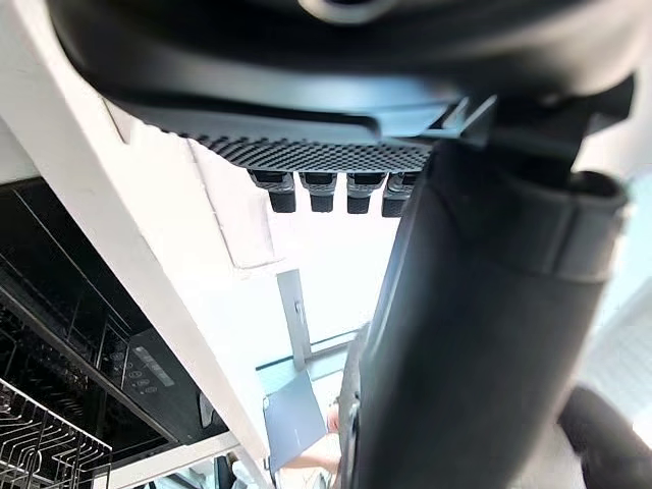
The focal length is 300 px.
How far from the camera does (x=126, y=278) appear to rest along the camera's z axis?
279 mm

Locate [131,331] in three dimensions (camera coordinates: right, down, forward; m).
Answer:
(-0.252, 0.088, 0.368)

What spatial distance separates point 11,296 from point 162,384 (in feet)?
0.758

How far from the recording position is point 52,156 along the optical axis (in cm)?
19.8

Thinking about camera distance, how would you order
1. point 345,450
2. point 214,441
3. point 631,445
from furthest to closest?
point 214,441 → point 631,445 → point 345,450

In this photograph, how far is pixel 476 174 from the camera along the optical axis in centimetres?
5.1

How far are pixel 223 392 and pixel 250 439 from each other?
214 mm

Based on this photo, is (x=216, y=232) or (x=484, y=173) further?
(x=216, y=232)

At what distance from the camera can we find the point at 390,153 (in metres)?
0.072

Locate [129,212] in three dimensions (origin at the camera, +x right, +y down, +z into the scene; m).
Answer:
(-0.169, -0.037, 0.244)

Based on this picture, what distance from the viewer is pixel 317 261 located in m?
1.157

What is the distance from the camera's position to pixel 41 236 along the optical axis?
0.860ft

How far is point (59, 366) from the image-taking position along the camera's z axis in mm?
382

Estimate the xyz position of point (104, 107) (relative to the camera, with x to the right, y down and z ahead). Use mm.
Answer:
(-193, -123, 248)

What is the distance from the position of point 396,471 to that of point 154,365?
1.516ft

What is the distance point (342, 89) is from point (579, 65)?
0.033 m

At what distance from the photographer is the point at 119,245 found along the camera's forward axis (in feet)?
0.840

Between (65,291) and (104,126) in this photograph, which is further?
(65,291)

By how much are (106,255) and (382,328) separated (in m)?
0.282

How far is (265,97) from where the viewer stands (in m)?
0.049

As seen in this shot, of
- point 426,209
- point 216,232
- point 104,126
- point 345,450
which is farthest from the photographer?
point 216,232

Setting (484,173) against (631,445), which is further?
(631,445)

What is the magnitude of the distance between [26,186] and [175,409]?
41.3cm
